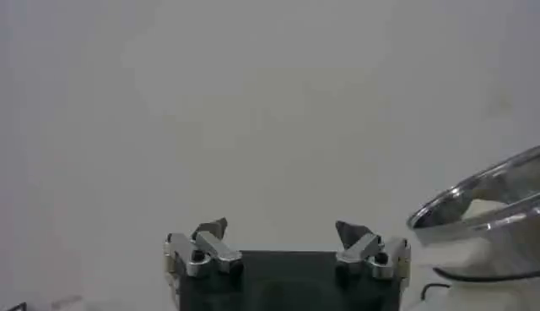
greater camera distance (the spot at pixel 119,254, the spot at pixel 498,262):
the spot at pixel 119,254
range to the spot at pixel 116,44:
74.0 cm
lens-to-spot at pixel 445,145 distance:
77.5 cm
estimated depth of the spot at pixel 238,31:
77.3 cm
